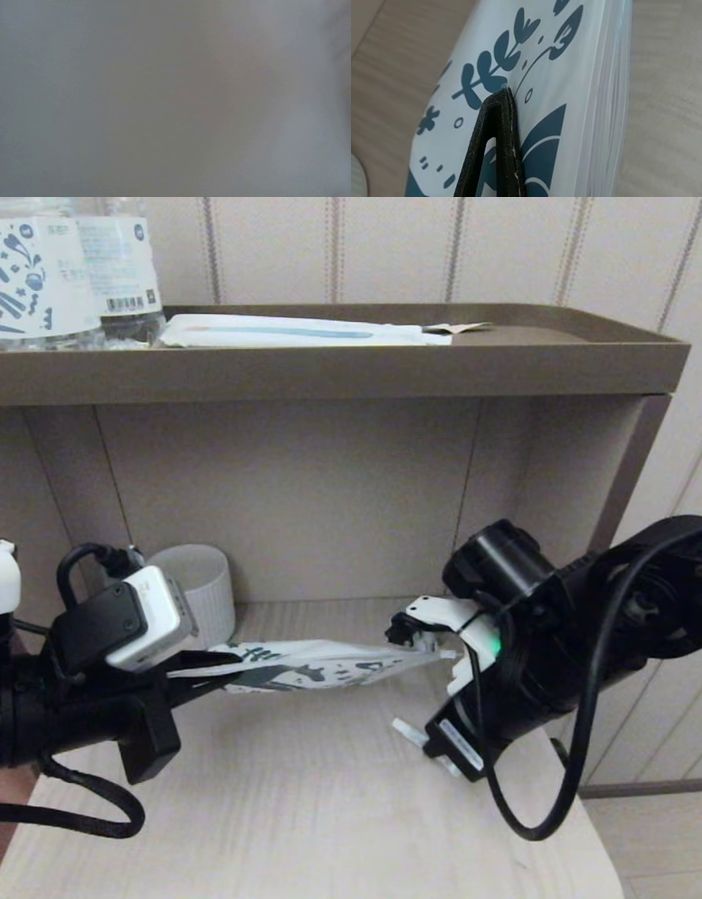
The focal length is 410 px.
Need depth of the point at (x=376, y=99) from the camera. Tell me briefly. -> Looks like 12 inches.
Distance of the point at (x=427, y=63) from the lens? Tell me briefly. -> Depth: 12 inches.
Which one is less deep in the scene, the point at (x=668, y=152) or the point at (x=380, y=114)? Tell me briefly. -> The point at (x=668, y=152), I think.
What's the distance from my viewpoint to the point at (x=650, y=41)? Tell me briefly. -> About 10 inches from the camera.
